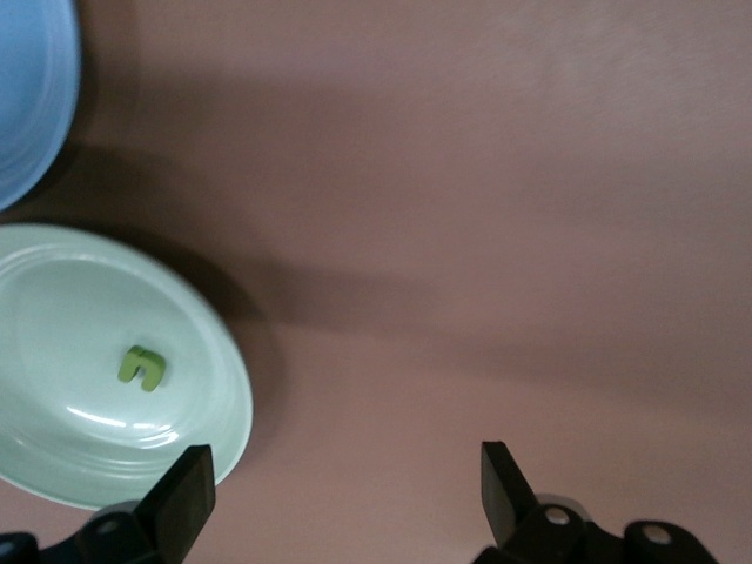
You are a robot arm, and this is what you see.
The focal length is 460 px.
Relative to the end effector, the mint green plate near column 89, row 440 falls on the left.
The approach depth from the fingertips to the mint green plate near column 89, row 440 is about 5 in.
